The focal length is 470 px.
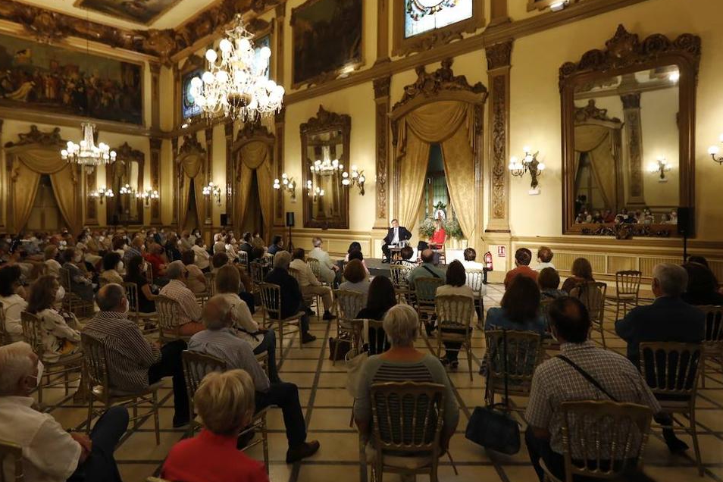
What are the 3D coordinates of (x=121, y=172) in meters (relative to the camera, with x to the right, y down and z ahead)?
(-10.03, -2.89, 19.37)

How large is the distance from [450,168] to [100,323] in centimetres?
861

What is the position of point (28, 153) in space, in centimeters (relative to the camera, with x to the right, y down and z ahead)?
(-1231, -325, 1706)

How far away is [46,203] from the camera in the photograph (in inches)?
726

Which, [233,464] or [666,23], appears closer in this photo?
[233,464]

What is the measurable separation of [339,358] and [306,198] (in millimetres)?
9492

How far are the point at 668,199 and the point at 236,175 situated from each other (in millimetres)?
13533

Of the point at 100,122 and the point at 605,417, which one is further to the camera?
the point at 100,122

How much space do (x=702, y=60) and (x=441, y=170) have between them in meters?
6.80

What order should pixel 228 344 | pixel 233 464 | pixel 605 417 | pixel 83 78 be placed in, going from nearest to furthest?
pixel 233 464 < pixel 605 417 < pixel 228 344 < pixel 83 78

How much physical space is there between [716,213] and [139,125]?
2021cm

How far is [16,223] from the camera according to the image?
16.9 meters

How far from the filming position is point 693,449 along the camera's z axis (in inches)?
127

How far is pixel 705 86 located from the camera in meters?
7.41

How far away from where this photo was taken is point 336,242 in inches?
526

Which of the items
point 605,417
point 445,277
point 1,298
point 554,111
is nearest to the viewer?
point 605,417

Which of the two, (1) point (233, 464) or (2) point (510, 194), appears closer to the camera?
(1) point (233, 464)

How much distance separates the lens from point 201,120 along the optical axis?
18635mm

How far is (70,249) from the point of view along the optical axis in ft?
26.9

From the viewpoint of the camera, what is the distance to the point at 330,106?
44.3ft

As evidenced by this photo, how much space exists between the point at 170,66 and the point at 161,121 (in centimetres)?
244

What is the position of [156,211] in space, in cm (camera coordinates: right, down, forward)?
(-897, -134, 2038)

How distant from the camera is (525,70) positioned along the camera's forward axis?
9.42 m
